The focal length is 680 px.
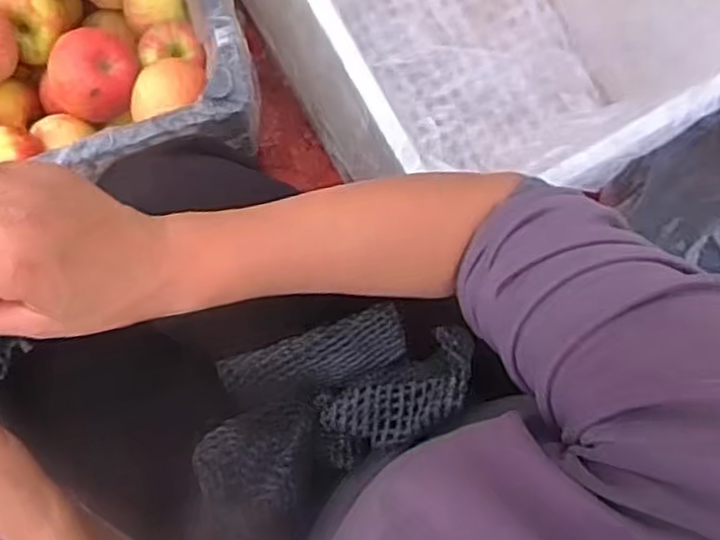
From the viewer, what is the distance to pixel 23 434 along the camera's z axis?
398 millimetres

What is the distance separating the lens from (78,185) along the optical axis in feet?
1.053

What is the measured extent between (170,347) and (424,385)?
0.560 ft

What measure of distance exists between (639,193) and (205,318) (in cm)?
50.8

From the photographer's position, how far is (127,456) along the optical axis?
435 mm

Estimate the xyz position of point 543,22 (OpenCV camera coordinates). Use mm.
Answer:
(217, -296, 863)

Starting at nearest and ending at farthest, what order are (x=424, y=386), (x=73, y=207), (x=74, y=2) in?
1. (x=73, y=207)
2. (x=424, y=386)
3. (x=74, y=2)

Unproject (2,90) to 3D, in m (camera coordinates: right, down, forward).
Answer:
(-0.349, -0.176, 0.643)

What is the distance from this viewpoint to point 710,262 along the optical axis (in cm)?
67.4

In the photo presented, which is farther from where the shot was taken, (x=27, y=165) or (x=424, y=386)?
(x=424, y=386)

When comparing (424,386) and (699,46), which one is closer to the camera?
(424,386)

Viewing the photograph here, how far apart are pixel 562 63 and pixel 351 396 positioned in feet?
1.904

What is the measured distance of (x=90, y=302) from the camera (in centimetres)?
31.0

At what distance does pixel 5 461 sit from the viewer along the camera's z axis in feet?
1.051

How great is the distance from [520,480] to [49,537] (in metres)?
0.243

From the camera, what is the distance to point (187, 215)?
0.350m

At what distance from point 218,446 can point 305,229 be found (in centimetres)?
16.0

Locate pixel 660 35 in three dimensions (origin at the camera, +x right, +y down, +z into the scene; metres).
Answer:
(0.288, -0.225, 0.705)

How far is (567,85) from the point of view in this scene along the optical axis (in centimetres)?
84.5

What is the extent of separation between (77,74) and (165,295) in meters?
0.363

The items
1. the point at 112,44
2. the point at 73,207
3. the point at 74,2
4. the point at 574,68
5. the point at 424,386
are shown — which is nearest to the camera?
the point at 73,207

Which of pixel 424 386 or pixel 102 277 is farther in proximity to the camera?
pixel 424 386

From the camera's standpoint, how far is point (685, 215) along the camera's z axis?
70.6 cm
